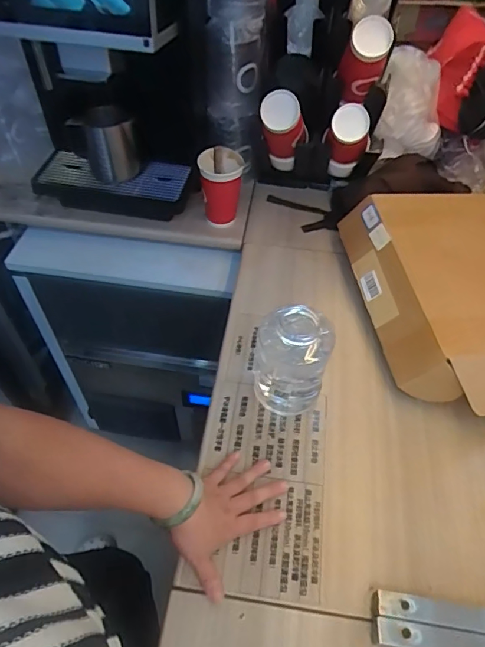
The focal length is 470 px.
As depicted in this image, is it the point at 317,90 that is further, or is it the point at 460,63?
the point at 460,63

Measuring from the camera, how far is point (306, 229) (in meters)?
0.946

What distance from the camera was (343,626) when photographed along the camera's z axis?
1.708 feet

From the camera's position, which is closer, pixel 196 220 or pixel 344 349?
pixel 344 349

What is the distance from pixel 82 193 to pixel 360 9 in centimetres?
60.3

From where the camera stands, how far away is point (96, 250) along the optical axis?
0.984 m

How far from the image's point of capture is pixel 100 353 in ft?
3.876

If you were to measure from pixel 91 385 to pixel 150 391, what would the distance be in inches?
6.67

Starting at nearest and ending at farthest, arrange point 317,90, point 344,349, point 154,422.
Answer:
point 344,349
point 317,90
point 154,422

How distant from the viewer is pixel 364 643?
512 mm

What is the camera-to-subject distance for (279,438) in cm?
66.2

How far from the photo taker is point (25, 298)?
3.470ft

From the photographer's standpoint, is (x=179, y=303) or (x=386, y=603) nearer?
(x=386, y=603)

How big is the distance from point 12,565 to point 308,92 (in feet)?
2.729

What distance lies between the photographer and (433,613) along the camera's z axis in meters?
0.509

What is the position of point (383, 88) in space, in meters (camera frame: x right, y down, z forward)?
(0.249, -0.413, 0.824)

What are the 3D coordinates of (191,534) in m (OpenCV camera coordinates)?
(-0.059, 0.243, 0.539)

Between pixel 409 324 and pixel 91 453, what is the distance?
1.560ft

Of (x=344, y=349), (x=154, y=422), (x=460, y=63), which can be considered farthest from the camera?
(x=154, y=422)

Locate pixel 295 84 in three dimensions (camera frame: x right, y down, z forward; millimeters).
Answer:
(97, -437, 857)

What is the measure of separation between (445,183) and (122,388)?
3.183ft

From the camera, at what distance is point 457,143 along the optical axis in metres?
0.973

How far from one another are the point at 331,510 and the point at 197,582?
0.186m
